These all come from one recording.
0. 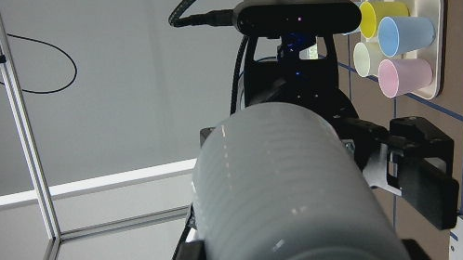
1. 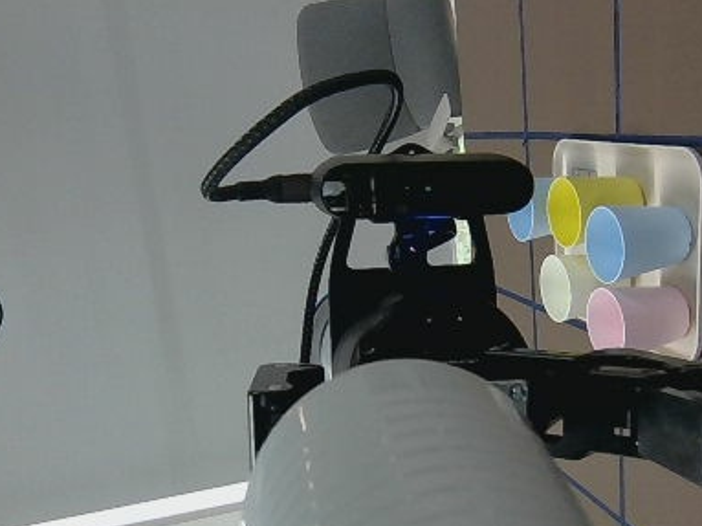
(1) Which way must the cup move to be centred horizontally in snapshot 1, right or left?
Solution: Left.
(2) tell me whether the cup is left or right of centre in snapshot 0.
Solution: Right.
